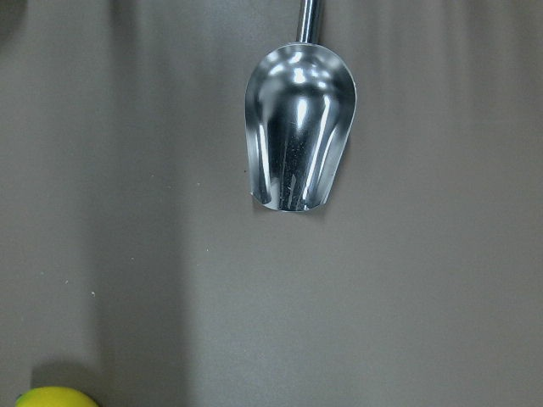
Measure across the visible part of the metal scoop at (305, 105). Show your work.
Actual size ≈ 9.4 cm
Edge pixels: (245, 105), (355, 105)
Size in pixels = 355 - 245 = 110 px
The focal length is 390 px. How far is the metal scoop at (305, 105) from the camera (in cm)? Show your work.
Depth = focal length × actual size / size in pixels = 390 × 9.4 / 110 = 33.3 cm
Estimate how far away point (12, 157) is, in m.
0.36
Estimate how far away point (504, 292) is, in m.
0.38
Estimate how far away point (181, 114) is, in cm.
36.9
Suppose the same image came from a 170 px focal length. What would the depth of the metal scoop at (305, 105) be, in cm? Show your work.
Depth = focal length × actual size / size in pixels = 170 × 9.4 / 110 = 14.5 cm
